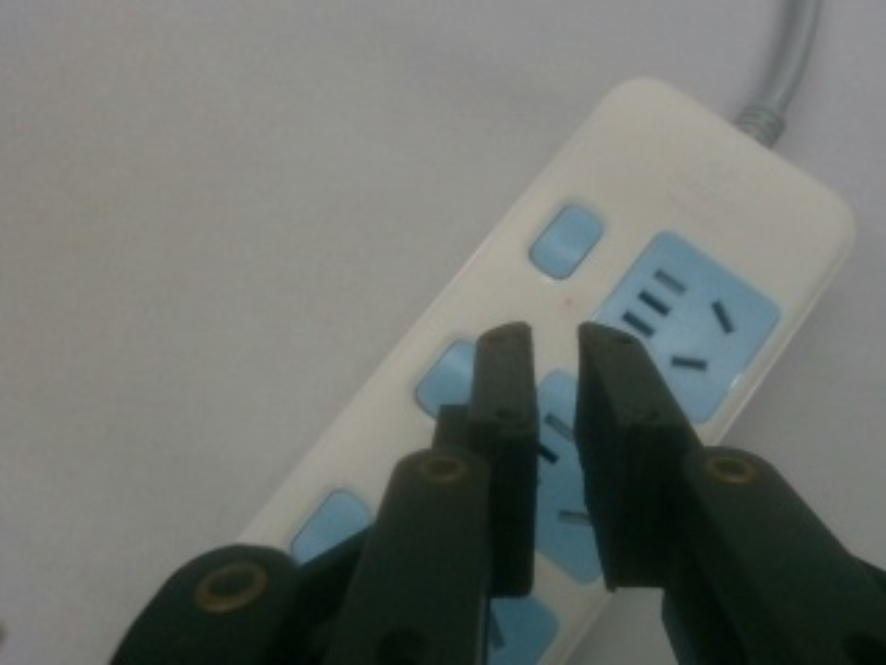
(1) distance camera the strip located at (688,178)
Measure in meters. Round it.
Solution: 0.15 m
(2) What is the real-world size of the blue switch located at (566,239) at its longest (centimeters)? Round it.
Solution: 2 cm
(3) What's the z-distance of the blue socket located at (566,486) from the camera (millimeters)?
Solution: 129 mm
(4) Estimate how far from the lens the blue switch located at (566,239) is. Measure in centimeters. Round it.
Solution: 14 cm
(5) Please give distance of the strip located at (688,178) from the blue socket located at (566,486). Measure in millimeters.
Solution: 79 mm
